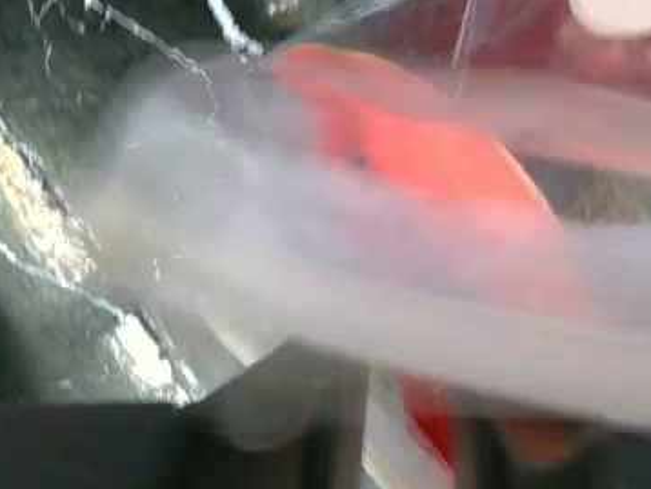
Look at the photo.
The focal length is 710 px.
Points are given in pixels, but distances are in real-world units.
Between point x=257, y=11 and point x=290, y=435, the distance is 18.4 centimeters.
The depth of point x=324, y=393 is 8.9 centimeters.
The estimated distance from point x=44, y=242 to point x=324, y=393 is 18.0 centimeters.
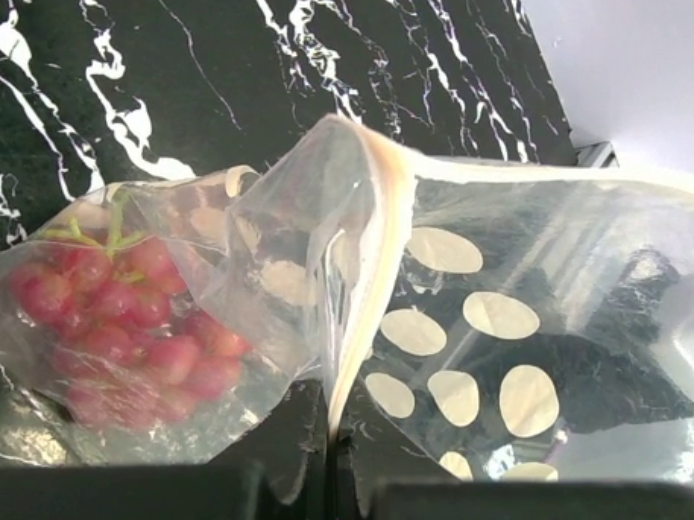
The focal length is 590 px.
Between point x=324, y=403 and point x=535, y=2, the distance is 56.3 centimeters.
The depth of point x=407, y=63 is 43.8 centimeters.
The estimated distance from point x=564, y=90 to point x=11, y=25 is 51.6 centimeters.
